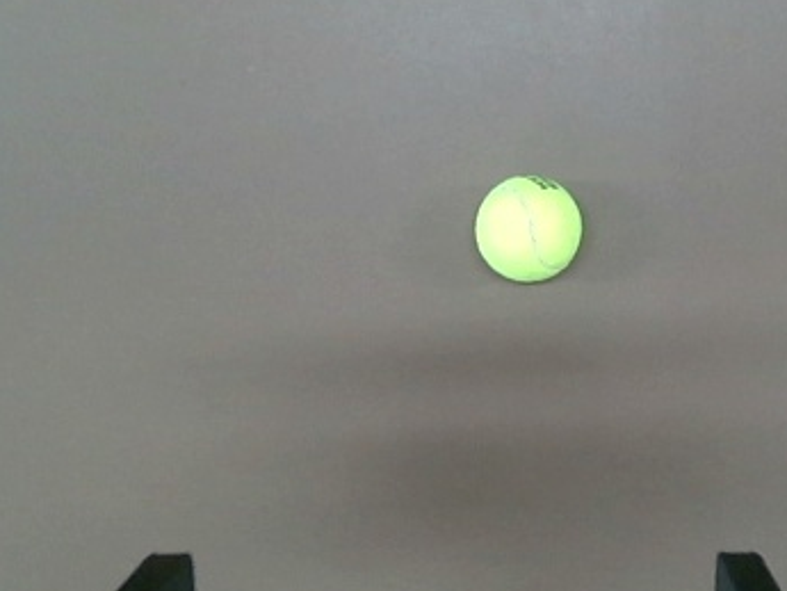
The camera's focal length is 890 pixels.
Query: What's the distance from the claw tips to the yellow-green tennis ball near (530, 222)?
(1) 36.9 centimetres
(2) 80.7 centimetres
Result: (1)
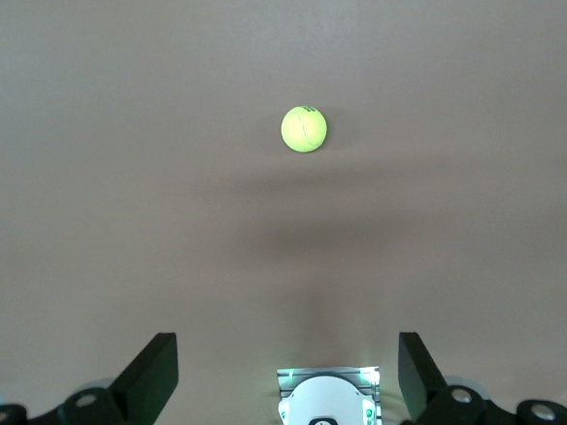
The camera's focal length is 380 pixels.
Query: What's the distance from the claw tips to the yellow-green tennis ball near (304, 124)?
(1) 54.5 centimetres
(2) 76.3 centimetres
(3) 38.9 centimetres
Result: (3)
